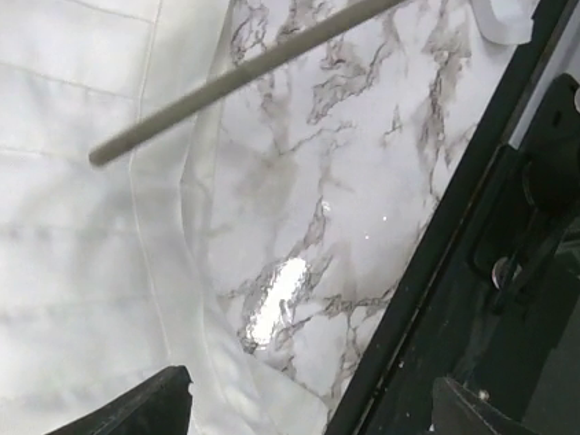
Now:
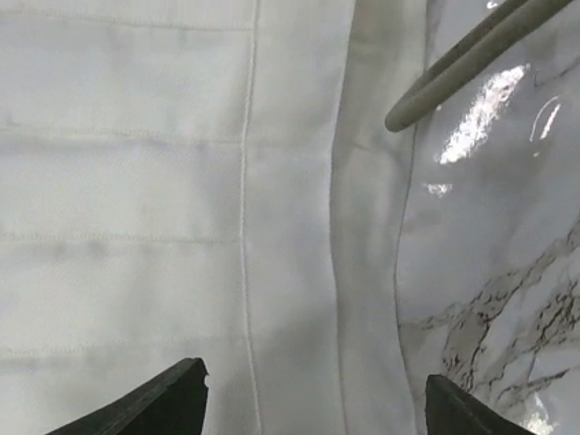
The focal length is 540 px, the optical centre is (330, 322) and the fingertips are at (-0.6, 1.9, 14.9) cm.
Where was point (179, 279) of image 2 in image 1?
[105, 258]
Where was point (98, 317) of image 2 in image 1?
[51, 284]
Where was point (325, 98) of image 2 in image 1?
[178, 147]
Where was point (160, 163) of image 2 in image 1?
[78, 178]
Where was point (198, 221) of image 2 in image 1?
[110, 220]
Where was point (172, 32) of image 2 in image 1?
[78, 89]
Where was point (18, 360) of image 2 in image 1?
out of view
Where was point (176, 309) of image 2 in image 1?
[106, 278]
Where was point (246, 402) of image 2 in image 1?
[159, 338]
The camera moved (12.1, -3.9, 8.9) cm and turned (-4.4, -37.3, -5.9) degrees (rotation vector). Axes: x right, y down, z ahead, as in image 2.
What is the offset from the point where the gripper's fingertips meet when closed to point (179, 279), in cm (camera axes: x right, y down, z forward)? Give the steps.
Same point in image 1: (105, 258)
Lens distortion: small
Corrected for the turn = (105, 258) rotated by (4.4, 37.3, 5.9) degrees = (480, 214)
Parallax in x = 480 - 179 = 301 px
Pixels from centre = 480 - 330 = 150 px
Depth = (focal length * move right - pixels from centre * move ahead) / parallax = (540 * 12.1 - 150 * 8.9) / 301 = (6534 - 1335) / 301 = 5199 / 301 = 17.3 cm
Right of the camera = (x - centre x) * depth / focal length = (179 - 330) * 17.3 / 540 = -4.8 cm
Down from the camera = (y - centre y) * depth / focal length = (279 - 322) * 17.3 / 540 = -1.4 cm
Offset = (right, down, depth) - fingertips = (-4.8, -1.4, 17.3) - (-0.6, 1.9, 14.9) = (-4.2, -3.3, 2.4) cm
Between the fingers? no
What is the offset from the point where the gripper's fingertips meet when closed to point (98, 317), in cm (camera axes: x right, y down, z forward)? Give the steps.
Same point in image 1: (51, 284)
Lens distortion: small
Corrected for the turn = (51, 284) rotated by (4.4, 37.3, 5.9) degrees = (431, 238)
Parallax in x = 431 - 98 = 333 px
Pixels from centre = 431 - 330 = 101 px
Depth = (focal length * move right - pixels from centre * move ahead) / parallax = (540 * 12.1 - 101 * 8.9) / 333 = (6534 - 898.9) / 333 = 5635.1 / 333 = 16.9 cm
Right of the camera = (x - centre x) * depth / focal length = (98 - 330) * 16.9 / 540 = -7.3 cm
Down from the camera = (y - centre y) * depth / focal length = (317 - 322) * 16.9 / 540 = -0.2 cm
Offset = (right, down, depth) - fingertips = (-7.3, -0.2, 16.9) - (-0.6, 1.9, 14.9) = (-6.7, -2.1, 2.0) cm
Between the fingers? no
